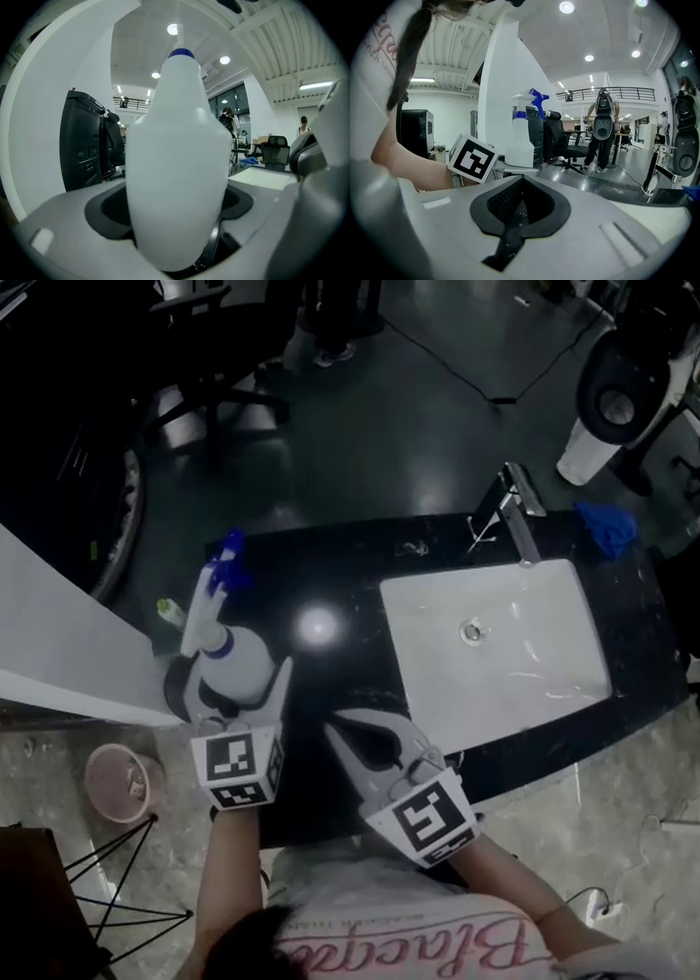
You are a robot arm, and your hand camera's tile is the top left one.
pixel [100, 145] camera range - 2.8 ft
spatial distance pixel [216, 82] to pixel [240, 99] - 6.9 ft
distance from camera to pixel [216, 82] - 16.0 ft
distance from pixel [230, 106] to pixel [136, 73] - 22.9 ft
